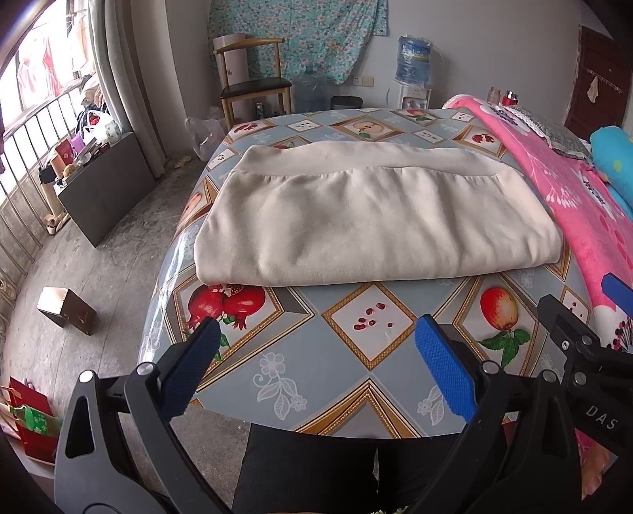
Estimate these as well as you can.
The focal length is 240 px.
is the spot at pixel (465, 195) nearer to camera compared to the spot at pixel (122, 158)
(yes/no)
yes
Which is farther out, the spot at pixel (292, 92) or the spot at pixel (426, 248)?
the spot at pixel (292, 92)
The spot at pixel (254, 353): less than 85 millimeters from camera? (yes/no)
no
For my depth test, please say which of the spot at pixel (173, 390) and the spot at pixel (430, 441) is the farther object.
the spot at pixel (430, 441)
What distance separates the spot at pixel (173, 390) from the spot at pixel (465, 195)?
~364 millimeters
